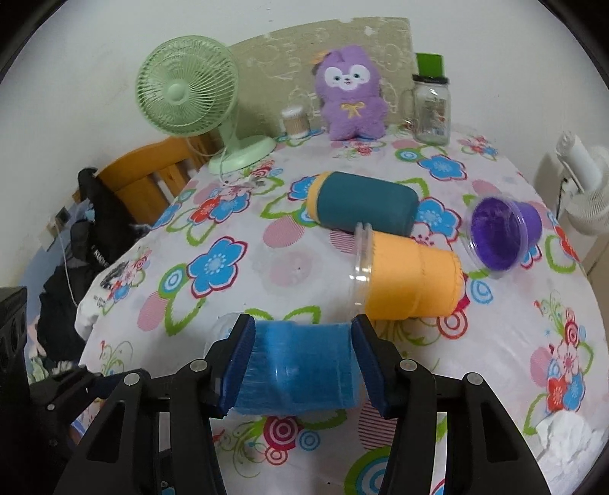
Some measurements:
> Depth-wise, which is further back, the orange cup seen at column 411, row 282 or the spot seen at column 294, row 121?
the spot seen at column 294, row 121
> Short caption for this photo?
Robot gripper over a flowery tablecloth
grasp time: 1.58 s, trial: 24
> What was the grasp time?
The grasp time was 1.58 s.
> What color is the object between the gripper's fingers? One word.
Blue
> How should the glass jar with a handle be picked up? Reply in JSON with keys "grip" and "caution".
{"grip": "close gently around the jar's body or take it by the handle", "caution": "keep it upright and avoid squeezing hard, as glass can break"}
